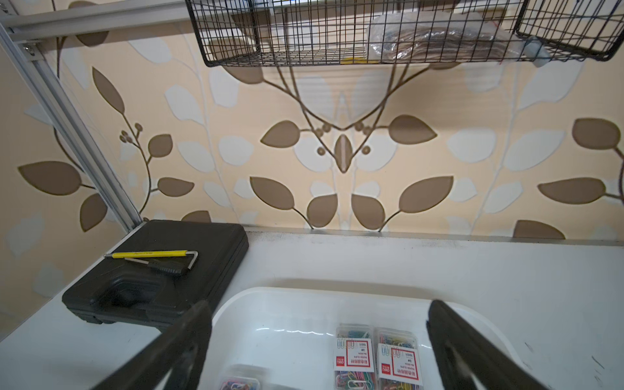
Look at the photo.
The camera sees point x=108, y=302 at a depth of 14.5 inches.
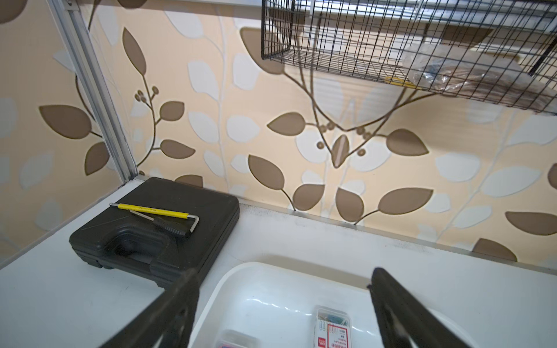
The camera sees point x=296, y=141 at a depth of 17.6 inches.
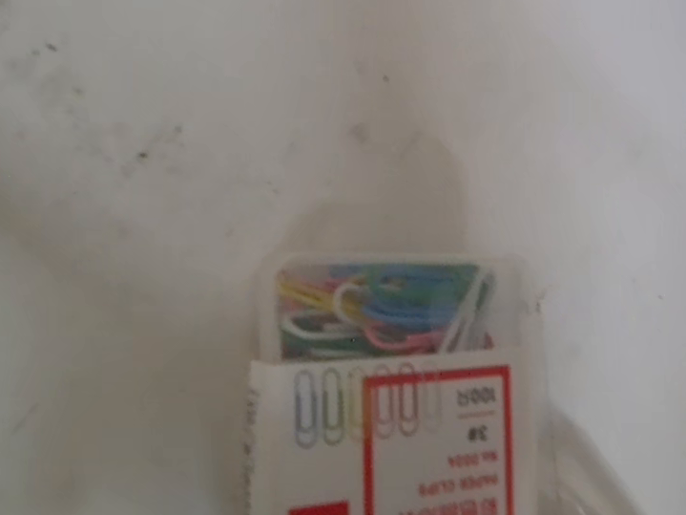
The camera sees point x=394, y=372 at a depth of 4.2 inches.
